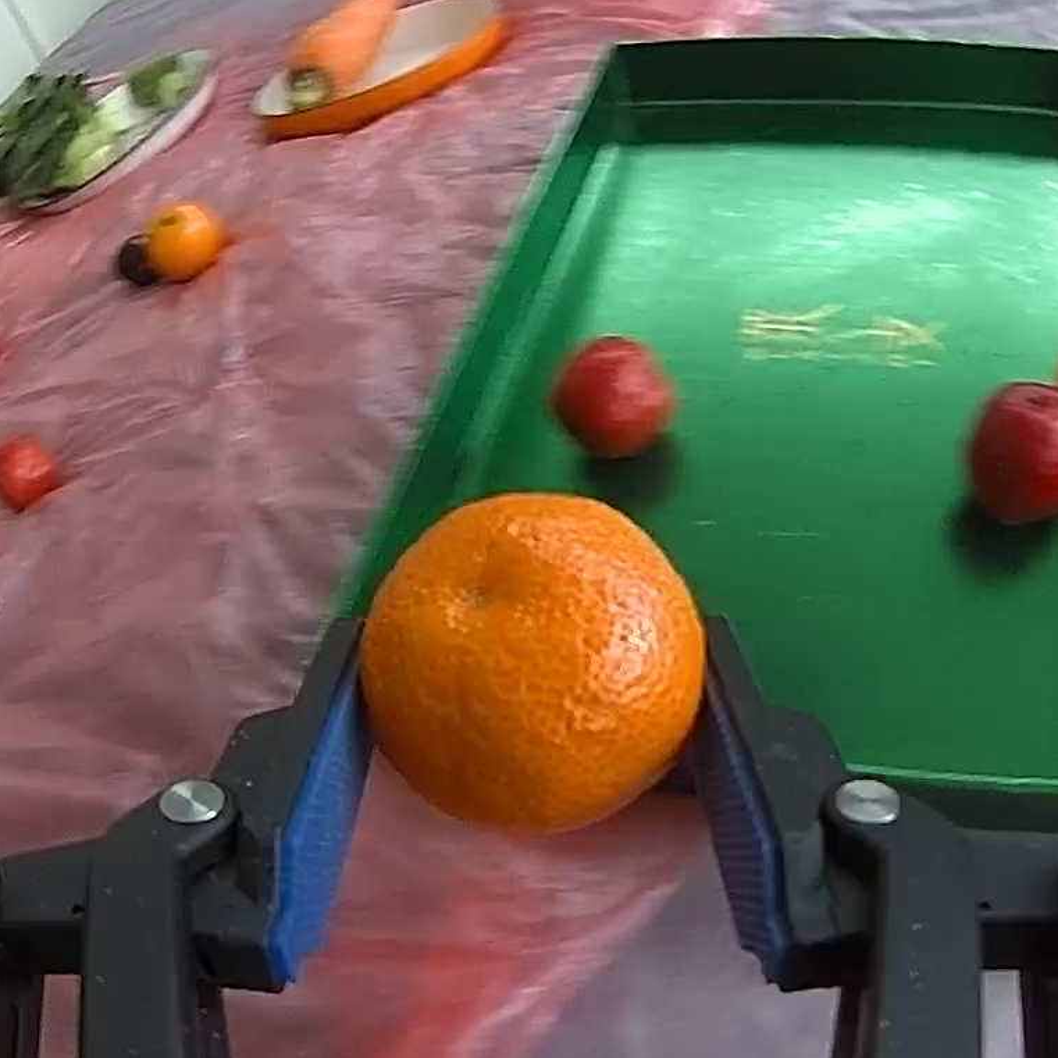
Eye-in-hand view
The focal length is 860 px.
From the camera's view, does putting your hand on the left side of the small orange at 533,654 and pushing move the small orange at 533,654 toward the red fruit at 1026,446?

yes

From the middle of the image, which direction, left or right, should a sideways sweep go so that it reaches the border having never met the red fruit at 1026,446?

left

